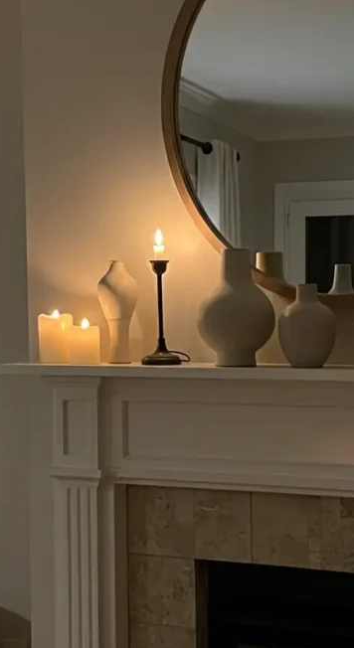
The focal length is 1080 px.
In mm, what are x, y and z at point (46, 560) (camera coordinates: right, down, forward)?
(-341, 616, 2798)

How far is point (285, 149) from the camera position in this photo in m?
2.57

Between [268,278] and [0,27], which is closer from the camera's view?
[268,278]

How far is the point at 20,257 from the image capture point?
3.17m

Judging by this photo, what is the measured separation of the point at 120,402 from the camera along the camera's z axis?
2.63 metres

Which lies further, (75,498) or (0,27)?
(0,27)

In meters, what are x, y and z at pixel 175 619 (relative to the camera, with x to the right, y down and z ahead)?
(0.00, 0.73, 2.64)

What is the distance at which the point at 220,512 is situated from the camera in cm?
259

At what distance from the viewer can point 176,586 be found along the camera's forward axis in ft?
8.67

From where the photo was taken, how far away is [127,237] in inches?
108

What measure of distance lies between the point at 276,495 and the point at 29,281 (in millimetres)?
874

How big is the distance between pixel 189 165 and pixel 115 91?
28 centimetres

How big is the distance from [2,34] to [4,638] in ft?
5.87

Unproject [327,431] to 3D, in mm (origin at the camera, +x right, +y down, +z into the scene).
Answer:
(339, 243, 2409)

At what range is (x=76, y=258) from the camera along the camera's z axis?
279 cm

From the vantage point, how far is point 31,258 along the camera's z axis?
2.85 m

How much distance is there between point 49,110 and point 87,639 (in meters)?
1.35

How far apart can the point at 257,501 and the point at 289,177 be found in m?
0.77

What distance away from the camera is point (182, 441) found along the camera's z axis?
8.43 feet

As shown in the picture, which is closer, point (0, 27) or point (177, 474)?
point (177, 474)

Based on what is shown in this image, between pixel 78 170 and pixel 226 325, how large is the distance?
0.66 meters
